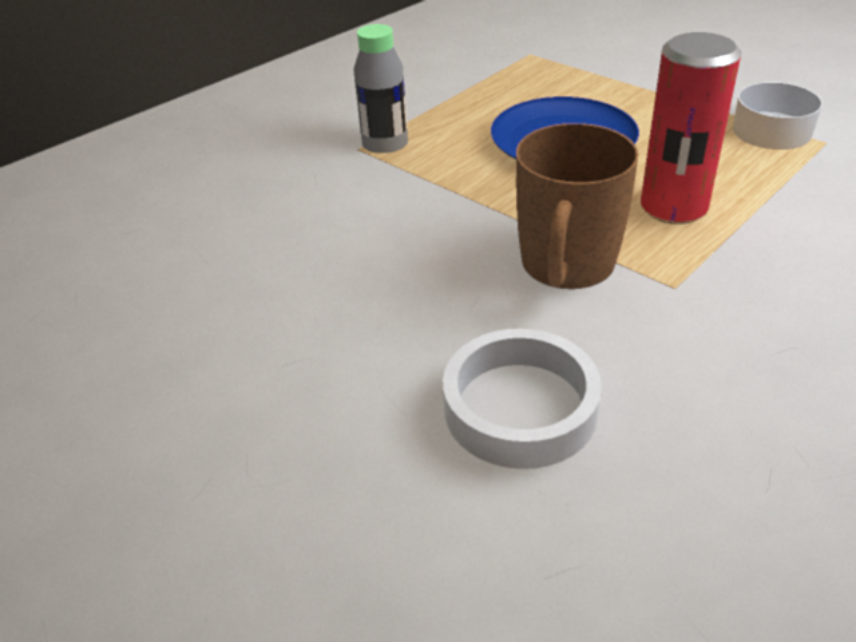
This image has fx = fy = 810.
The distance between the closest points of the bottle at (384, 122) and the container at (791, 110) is 29.5 cm.
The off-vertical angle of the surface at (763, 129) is 1 deg.
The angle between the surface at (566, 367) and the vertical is 0 deg.
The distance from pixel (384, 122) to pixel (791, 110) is 37.4 cm.
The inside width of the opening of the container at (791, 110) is 6.7 cm.
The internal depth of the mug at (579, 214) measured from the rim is 8.8 cm.
